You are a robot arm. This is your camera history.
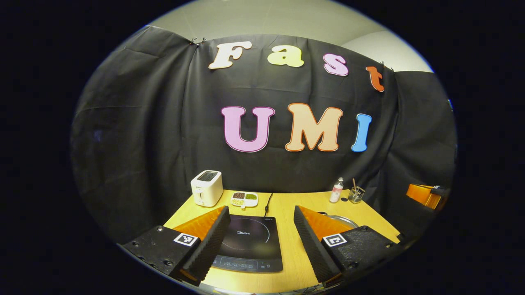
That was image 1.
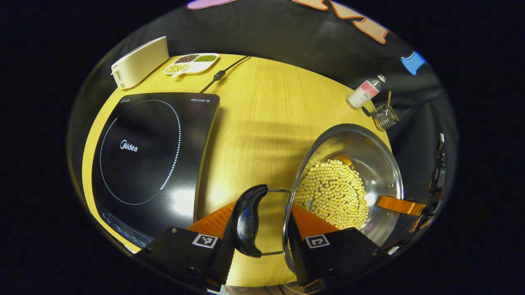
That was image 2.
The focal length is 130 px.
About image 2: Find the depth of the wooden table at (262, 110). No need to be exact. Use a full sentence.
From where the picture was taken, the wooden table at (262, 110) is about 0.26 meters away.
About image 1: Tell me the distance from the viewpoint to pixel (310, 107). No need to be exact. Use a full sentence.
Along the camera's viewing axis, pixel (310, 107) is 0.72 meters out.
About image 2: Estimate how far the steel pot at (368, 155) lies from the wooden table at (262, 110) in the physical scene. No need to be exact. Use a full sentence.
The Euclidean distance from the wooden table at (262, 110) to the steel pot at (368, 155) measures 0.23 meters.
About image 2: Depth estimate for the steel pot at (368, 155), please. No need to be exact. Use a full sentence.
The camera sees the steel pot at (368, 155) at a depth of 0.17 meters.
